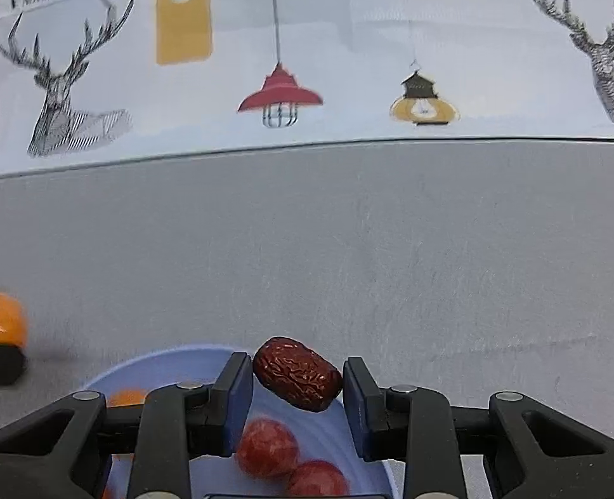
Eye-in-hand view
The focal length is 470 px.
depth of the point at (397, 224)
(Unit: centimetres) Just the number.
34.1
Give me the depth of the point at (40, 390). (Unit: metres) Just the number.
0.265
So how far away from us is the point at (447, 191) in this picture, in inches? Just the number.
14.1
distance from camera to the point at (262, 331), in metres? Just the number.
0.289
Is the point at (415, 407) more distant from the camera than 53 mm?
yes
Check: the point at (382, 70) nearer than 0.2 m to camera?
no
